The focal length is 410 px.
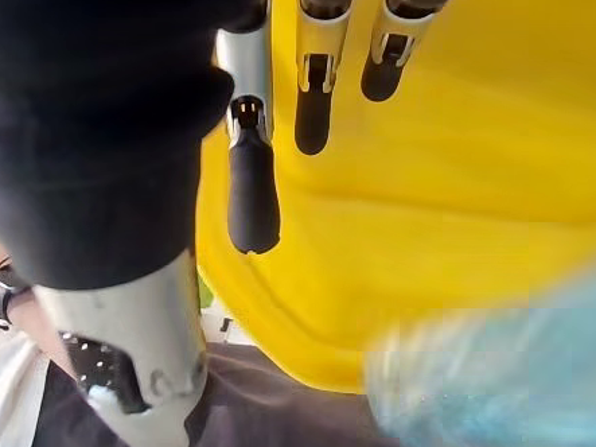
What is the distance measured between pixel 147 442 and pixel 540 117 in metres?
0.222

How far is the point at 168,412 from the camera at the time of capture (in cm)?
7.7

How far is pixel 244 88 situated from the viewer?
0.111 m

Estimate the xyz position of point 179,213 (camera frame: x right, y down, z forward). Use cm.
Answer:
(-1.9, -0.2, 6.2)

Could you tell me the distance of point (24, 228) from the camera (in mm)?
53

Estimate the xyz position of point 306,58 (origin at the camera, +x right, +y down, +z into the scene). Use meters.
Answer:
(0.002, -0.053, 0.127)

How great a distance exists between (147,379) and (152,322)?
1.2 centimetres

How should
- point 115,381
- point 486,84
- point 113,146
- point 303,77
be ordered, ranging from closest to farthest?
point 113,146, point 115,381, point 303,77, point 486,84

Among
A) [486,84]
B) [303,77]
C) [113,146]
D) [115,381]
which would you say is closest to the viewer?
[113,146]

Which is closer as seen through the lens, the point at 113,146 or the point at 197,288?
the point at 113,146

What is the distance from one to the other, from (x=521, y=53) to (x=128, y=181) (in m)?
0.195

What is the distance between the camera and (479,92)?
0.194m

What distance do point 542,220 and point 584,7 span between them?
0.104m

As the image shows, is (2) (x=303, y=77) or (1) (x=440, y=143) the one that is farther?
(1) (x=440, y=143)

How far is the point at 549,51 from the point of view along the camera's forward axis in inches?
7.47

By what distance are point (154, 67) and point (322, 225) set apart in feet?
0.518

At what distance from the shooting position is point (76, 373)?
69mm

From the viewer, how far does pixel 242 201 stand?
0.118 meters

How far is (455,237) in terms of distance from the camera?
0.219 meters

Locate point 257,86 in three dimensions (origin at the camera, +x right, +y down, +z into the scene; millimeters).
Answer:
(-12, -39, 113)

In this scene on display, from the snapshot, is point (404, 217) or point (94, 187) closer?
point (94, 187)

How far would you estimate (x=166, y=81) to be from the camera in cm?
4.9
